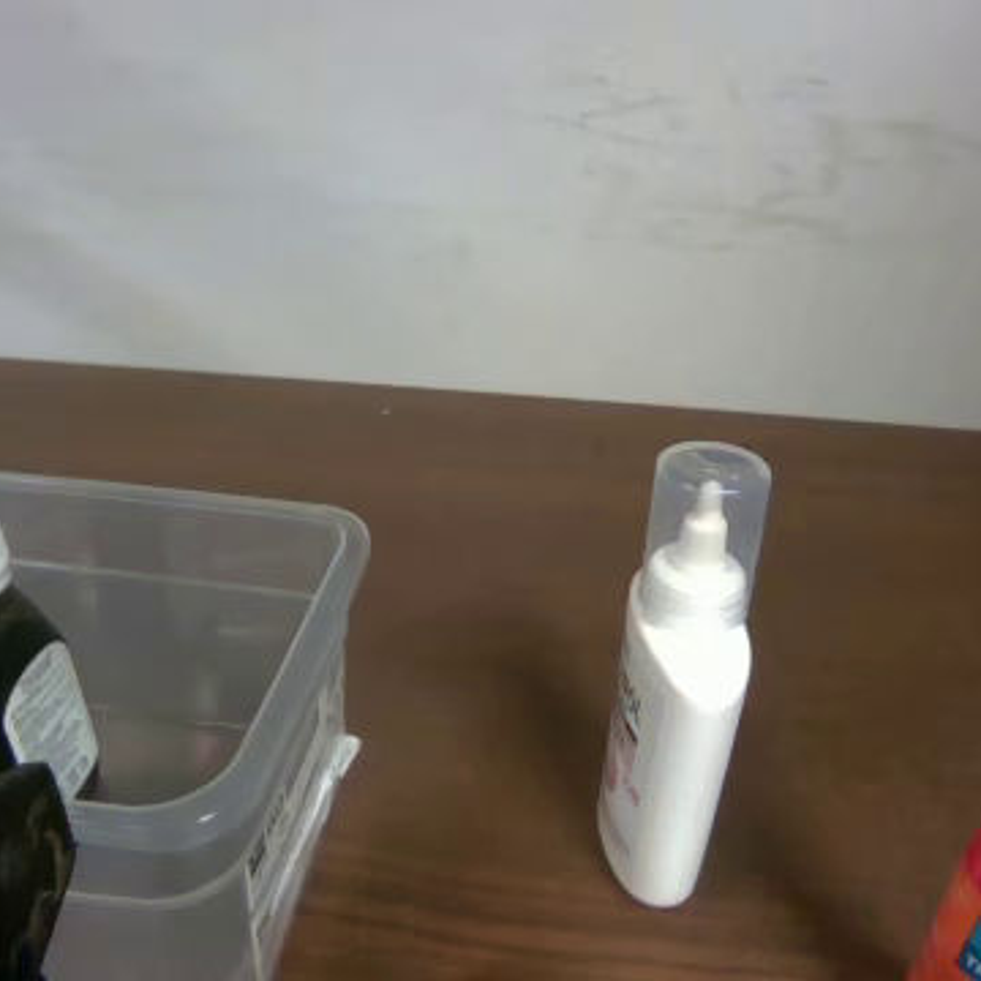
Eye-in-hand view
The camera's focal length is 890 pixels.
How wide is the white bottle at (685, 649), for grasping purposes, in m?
0.035 m

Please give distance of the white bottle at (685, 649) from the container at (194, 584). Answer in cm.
16.8 cm

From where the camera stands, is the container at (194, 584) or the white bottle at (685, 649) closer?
The white bottle

